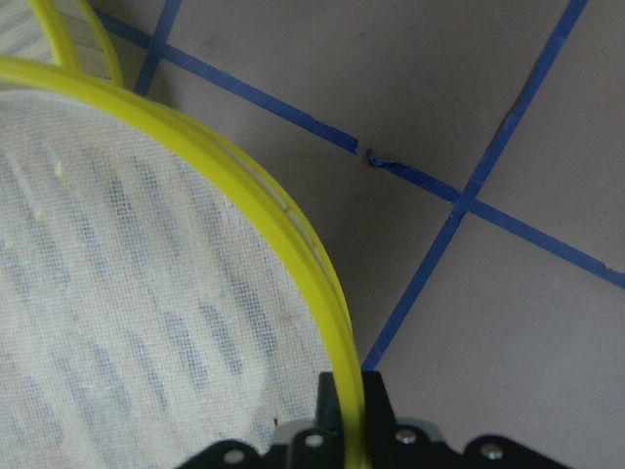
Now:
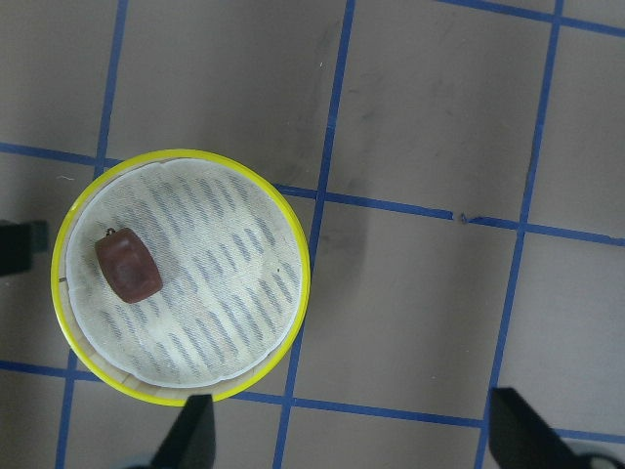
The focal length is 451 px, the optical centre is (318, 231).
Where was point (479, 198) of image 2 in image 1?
[410, 133]
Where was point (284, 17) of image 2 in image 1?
out of view
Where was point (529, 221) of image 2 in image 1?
[479, 197]
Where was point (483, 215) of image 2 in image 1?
[407, 162]
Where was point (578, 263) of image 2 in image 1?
[535, 289]
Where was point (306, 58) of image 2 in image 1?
out of view
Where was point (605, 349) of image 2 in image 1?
[527, 427]
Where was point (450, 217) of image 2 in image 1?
[352, 148]
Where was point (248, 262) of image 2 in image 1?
out of view
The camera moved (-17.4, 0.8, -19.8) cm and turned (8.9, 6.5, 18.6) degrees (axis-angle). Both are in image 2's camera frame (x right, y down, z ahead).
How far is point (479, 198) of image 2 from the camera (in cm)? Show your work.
In image 1: (410, 133)
Lens distortion: small
Corrected for the turn = (410, 133) rotated by (-8.9, -6.5, -18.6) degrees = (333, 189)
Disparity in x = 333 - 479 = -146 px
Pixels from centre = 333 - 318 = 15 px
Depth = (focal length * move right - pixels from centre * move ahead) / disparity = (451 * (-17.4) - 15 * (-19.8)) / (-146) = (-7847.4 - (-297)) / (-146) = -7550.4 / (-146) = 51.7 cm
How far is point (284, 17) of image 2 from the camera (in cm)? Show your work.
In image 1: out of view, so can't triangulate
Depth by eye ≈ 49.2 cm
